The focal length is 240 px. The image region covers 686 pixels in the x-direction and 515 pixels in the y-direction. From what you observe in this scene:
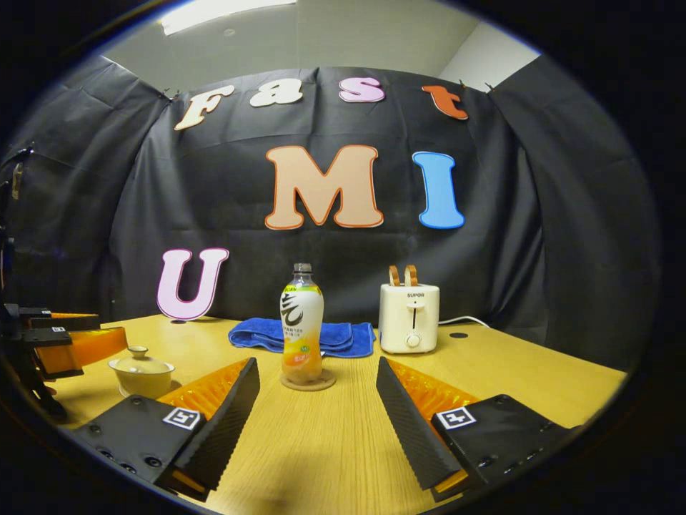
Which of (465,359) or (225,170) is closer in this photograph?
(465,359)

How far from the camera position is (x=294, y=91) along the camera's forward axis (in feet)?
2.341

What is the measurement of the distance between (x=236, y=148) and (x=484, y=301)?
1085 millimetres

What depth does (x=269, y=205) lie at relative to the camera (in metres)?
0.697

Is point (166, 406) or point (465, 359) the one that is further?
point (465, 359)

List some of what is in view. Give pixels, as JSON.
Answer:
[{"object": "table", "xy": [528, 379]}]

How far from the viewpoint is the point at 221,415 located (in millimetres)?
63

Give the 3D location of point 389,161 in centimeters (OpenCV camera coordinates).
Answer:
(15.5, -35.3, 67.8)

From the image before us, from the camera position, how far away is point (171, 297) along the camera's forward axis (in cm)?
63.0

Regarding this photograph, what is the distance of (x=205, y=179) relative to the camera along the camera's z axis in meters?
0.718

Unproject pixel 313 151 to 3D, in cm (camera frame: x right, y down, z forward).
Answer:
(-9.1, -40.0, 68.8)

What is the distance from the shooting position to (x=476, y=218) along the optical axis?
67.9cm

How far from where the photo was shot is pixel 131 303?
626mm

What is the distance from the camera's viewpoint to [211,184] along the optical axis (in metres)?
0.721

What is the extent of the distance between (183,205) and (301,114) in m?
0.597

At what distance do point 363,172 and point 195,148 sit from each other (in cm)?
69.8

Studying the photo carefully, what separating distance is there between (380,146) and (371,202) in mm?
237
